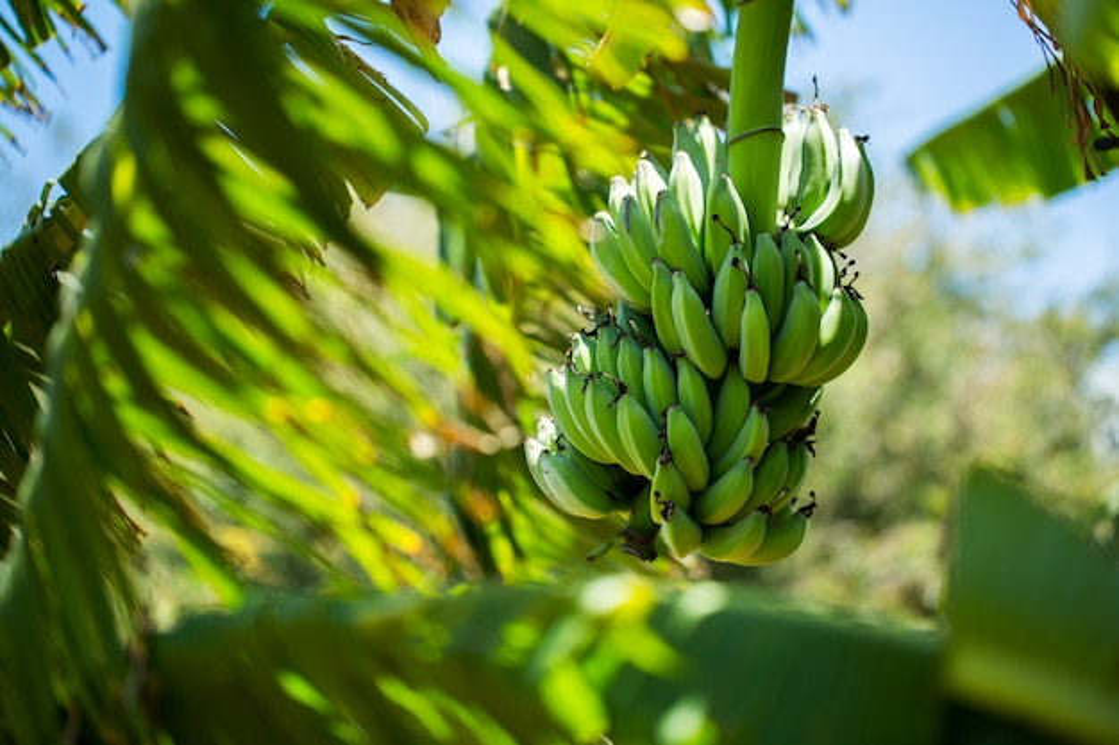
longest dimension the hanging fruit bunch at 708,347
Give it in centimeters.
roughly 47.6 centimeters
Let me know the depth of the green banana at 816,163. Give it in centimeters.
roughly 183.6 centimeters
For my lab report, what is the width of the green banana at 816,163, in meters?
roughly 0.038 meters
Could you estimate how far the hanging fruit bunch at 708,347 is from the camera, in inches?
roughly 67.6 inches
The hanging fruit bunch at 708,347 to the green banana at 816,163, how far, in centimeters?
roughly 26.0 centimeters
